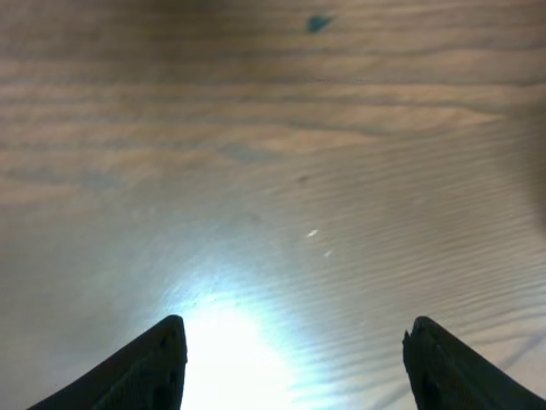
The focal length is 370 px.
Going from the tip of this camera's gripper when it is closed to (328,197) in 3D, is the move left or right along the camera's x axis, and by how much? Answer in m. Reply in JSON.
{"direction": "right", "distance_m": 0.032}

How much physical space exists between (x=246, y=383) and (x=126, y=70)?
206 mm

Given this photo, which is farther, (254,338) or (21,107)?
(254,338)

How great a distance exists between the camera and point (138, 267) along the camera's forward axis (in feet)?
0.731

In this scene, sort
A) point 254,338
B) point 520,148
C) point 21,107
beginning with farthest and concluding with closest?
point 520,148 > point 254,338 > point 21,107

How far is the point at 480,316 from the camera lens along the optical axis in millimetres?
277

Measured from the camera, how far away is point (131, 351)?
2.97 inches

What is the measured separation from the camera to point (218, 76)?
0.219 m

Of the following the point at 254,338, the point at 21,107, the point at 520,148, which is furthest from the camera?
the point at 520,148

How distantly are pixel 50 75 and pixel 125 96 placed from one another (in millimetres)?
38

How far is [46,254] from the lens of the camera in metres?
0.213

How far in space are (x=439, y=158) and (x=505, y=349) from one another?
168 millimetres

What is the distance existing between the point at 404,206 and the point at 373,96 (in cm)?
7.8

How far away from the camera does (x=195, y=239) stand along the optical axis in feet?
0.746

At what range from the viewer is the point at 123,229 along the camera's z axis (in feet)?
0.718

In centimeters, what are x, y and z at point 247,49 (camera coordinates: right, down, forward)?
(-1.5, -9.2, 22.1)

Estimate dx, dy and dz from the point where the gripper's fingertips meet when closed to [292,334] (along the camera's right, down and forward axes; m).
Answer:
(0.009, 0.053, 0.152)

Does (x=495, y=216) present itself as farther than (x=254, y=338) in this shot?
Yes

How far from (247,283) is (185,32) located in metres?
0.154

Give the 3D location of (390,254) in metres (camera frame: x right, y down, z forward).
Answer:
(0.083, 0.035, 0.255)

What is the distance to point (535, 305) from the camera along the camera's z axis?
0.941 feet

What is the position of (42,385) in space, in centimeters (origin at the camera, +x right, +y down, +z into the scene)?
(-13.3, 10.5, 22.0)

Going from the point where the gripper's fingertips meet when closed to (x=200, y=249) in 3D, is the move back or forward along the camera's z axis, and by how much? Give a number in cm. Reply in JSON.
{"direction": "forward", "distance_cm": 13.4}

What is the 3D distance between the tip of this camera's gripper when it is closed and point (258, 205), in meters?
0.142

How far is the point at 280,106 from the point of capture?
22.8cm

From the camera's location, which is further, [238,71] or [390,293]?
[390,293]

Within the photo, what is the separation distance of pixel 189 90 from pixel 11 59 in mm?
90
